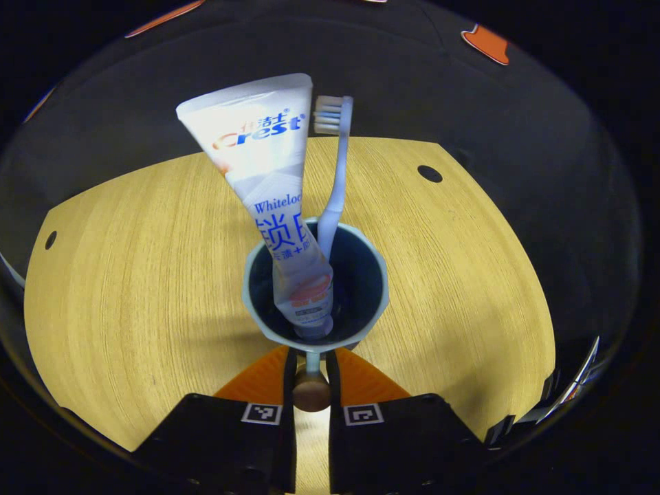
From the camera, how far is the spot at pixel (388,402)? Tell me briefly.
Close to 0.067 metres.
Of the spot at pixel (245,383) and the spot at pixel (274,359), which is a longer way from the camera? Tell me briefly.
The spot at pixel (274,359) sits farther back.
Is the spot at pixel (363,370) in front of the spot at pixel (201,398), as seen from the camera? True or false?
false
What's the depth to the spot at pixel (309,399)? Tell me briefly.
Depth: 0.088 metres.
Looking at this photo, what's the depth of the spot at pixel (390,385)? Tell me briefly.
0.086 metres or so.
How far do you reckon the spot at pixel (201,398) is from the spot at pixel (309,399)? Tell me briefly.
approx 0.055 metres
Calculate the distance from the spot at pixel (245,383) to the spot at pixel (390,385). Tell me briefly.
Around 0.072 metres.
